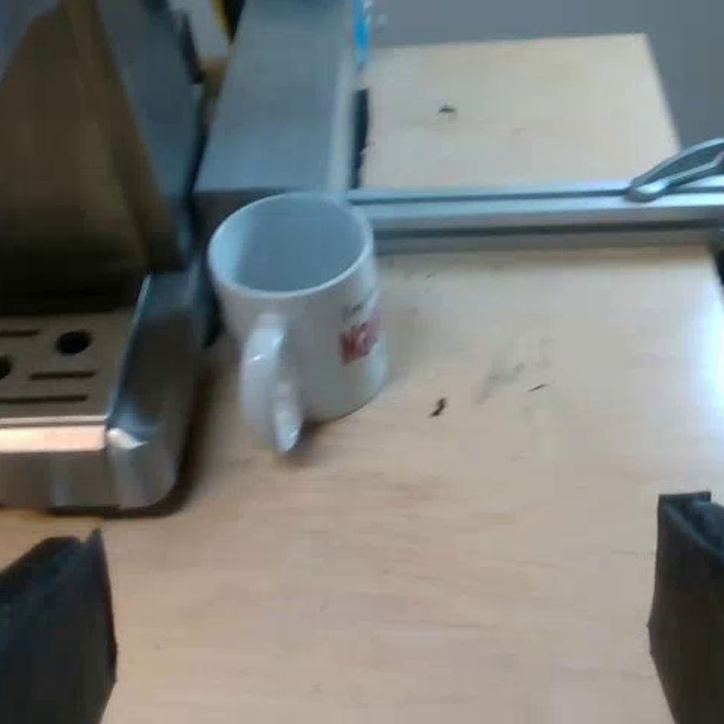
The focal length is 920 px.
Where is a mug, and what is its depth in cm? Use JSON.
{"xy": [308, 303], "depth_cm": 43.4}
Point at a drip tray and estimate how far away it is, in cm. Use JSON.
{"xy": [0, 394], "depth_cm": 45.7}
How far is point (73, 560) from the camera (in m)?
0.097
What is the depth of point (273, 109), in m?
0.580
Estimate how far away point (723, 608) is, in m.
0.091
